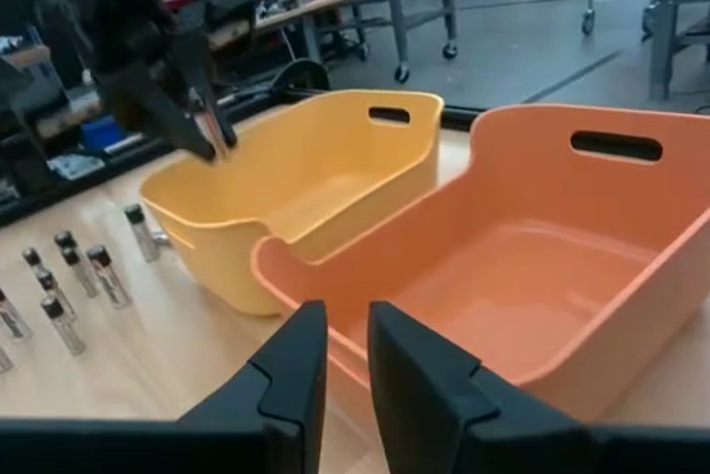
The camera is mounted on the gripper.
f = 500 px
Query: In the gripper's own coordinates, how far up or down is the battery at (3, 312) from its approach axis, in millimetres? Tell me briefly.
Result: The gripper should go 123 mm down.
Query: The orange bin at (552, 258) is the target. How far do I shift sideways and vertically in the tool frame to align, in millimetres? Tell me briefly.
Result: It's 135 mm to the right and 61 mm down.
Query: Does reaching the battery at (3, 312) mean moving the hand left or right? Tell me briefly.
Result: left
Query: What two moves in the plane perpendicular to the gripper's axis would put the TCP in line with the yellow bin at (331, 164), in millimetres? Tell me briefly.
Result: Go 16 mm to the right and 46 mm down.
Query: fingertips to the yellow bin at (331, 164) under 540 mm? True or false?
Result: True
